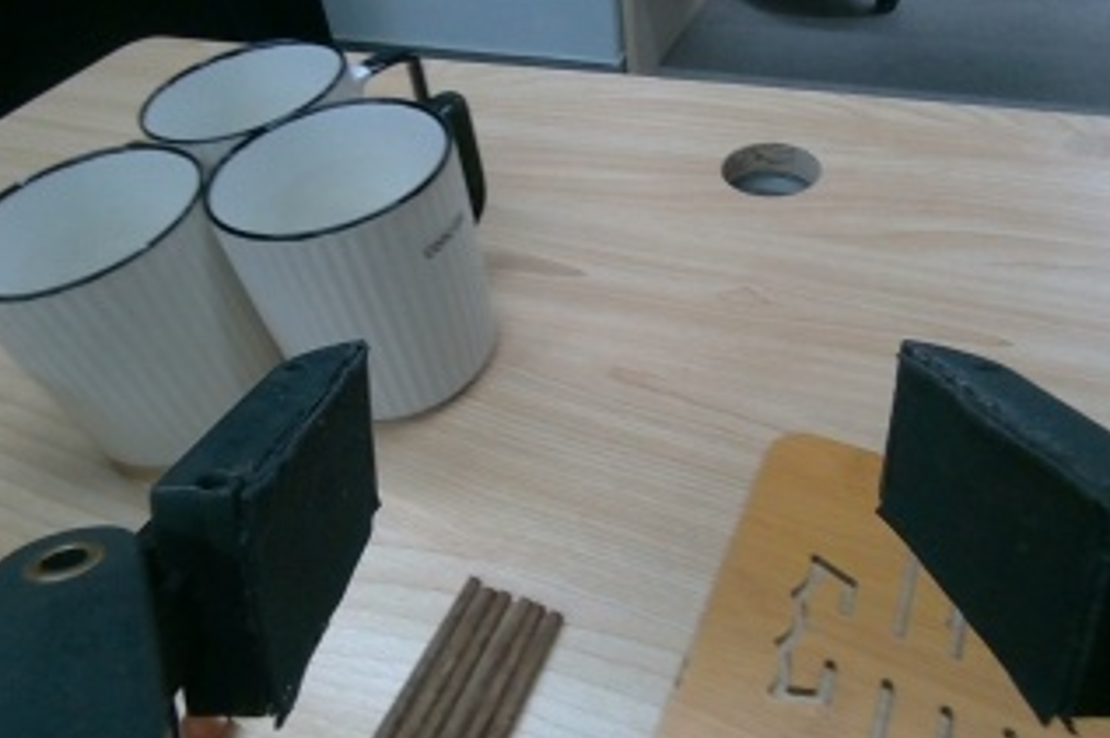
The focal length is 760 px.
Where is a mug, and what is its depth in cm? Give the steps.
Location: (348, 190)
Edge pixels: (330, 105), (383, 419)
Apparent size = sqrt((383 - 330)^2 + (419 - 105)^2) = 318 px
Actual size: about 12.2 cm
Distance = focal length * actual size / apparent size = 760 * 12.2 / 318 = 29.2 cm
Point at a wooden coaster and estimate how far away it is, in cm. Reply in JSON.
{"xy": [842, 666], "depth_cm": 21.3}
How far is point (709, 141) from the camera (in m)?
0.42
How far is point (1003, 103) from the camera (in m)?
1.44
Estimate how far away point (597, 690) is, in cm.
21.8
